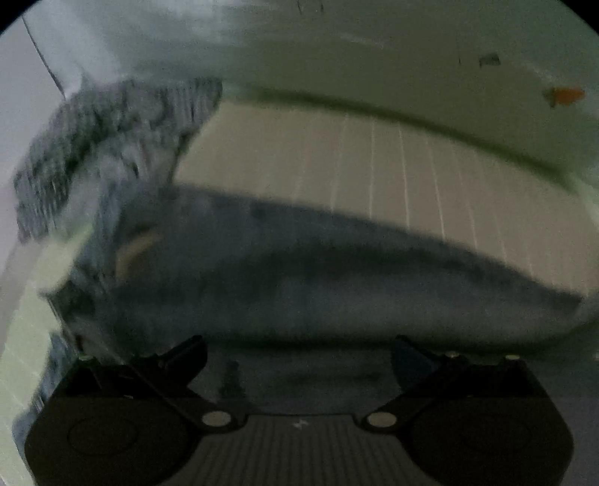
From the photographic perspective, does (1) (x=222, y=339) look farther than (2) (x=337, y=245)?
No

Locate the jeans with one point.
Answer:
(300, 292)

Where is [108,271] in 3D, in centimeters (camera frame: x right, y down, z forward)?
(-18.0, -0.4, 21.2)

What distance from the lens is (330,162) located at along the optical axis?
302 mm

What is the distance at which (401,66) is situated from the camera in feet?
0.844

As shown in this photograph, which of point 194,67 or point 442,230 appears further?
point 194,67

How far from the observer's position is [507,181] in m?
0.299

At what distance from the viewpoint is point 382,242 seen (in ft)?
0.718

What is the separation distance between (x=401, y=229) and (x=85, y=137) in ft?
1.282

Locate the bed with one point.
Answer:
(374, 168)

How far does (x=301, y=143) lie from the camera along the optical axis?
12.63 inches

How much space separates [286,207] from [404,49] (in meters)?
0.247

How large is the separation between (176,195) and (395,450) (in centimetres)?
26.7

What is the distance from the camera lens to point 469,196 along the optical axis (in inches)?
11.03

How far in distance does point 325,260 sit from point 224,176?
0.550ft

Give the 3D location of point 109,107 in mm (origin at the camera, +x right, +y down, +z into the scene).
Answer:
(-257, -222, 250)

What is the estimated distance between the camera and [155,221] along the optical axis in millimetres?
227

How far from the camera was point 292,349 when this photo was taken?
0.584 ft

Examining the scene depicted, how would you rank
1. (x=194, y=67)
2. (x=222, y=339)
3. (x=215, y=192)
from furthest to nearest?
(x=194, y=67)
(x=215, y=192)
(x=222, y=339)
